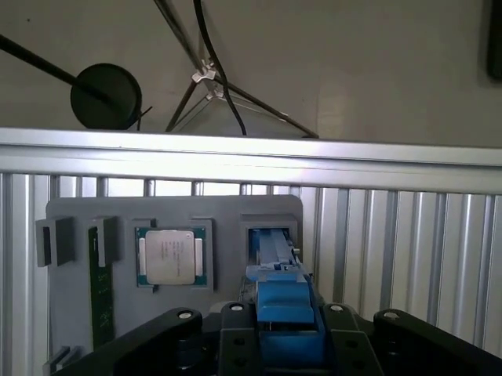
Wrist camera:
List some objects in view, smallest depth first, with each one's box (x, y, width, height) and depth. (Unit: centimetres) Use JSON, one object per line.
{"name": "computer processor chip", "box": [144, 230, 51, 55], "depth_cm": 23.2}
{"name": "green RAM module", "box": [88, 227, 27, 123], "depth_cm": 23.5}
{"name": "metal tripod stand", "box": [154, 0, 165, 139], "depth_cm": 70.2}

